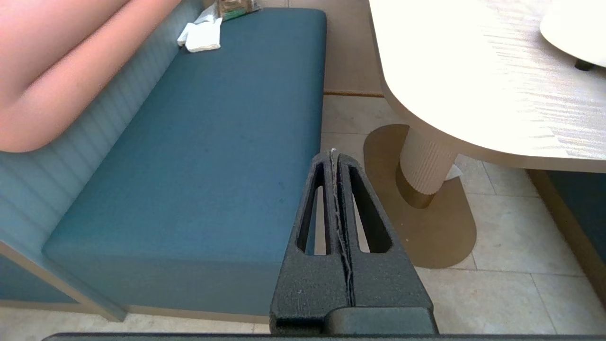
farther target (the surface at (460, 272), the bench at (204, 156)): surface at (460, 272)
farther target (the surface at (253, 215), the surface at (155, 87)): surface at (155, 87)
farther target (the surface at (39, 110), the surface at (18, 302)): surface at (18, 302)
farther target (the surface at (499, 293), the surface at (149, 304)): surface at (499, 293)
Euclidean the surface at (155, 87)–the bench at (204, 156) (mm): 355
